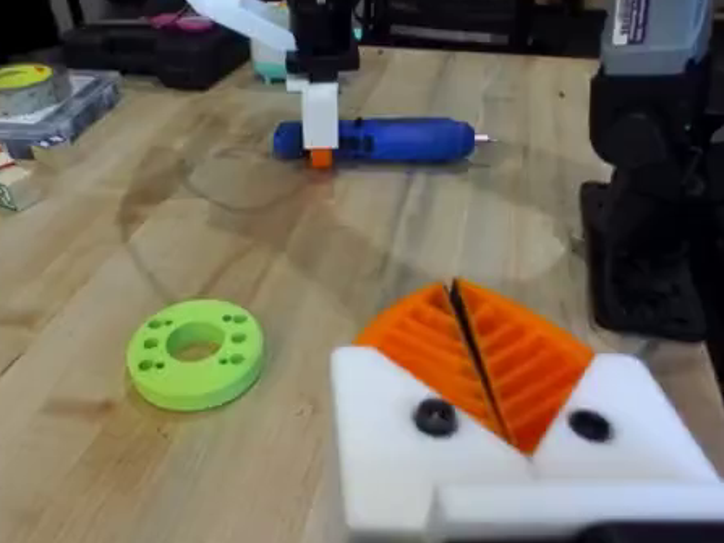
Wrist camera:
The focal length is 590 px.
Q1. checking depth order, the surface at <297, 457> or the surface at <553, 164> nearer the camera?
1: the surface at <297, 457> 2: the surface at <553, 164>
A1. 1

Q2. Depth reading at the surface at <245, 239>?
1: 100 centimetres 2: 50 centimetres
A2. 2

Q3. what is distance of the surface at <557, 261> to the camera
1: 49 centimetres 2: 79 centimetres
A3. 1

